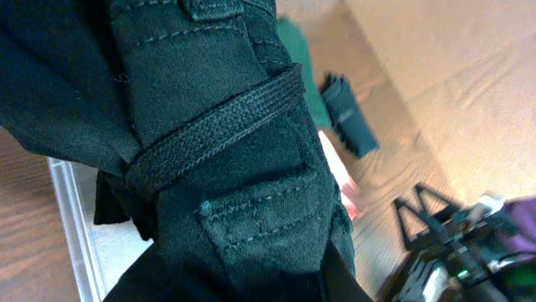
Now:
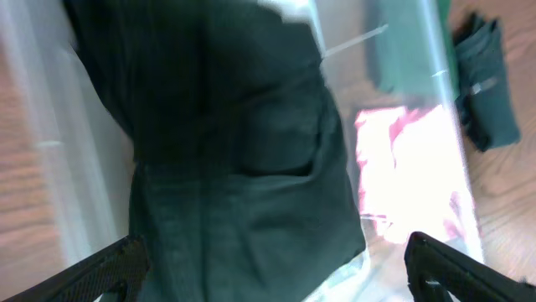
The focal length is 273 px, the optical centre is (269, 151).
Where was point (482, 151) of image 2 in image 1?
[359, 157]
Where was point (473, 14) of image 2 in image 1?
[329, 75]
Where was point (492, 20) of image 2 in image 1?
[340, 77]
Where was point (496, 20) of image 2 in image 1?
[342, 77]
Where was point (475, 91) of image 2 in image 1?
[342, 119]
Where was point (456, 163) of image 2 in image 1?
[339, 165]
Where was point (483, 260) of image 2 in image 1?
[383, 233]
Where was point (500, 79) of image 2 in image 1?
[355, 109]
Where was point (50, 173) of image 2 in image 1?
[58, 211]
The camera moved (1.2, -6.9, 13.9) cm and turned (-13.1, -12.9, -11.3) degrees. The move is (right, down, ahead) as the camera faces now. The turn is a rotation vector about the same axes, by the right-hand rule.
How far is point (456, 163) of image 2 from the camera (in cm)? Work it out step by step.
Same point in image 1: (339, 165)
Lens distortion: small
Corrected for the turn = (339, 165) rotated by (13.1, 12.9, 11.3) degrees = (412, 122)
Disparity in x = 412 - 456 = -44 px
Pixels from centre = 412 - 269 = 143 px
Depth = (focal length * move right - pixels from centre * move ahead) / disparity = (273 * 1.2 - 143 * 13.9) / (-44) = (327.6 - 1987.7) / (-44) = -1660.1 / (-44) = 37.7 cm
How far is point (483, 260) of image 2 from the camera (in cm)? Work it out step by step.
Same point in image 1: (383, 233)
Lens distortion: small
Corrected for the turn = (383, 233) rotated by (13.1, 12.9, 11.3) degrees = (441, 202)
Disparity in y = 202 - 260 = -58 px
Pixels from centre = 202 - 151 = 51 px
Depth = (focal length * move down - pixels from centre * move ahead) / disparity = (273 * (-6.9) - 51 * 13.9) / (-58) = (-1883.7 - 708.9) / (-58) = -2592.6 / (-58) = 44.7 cm
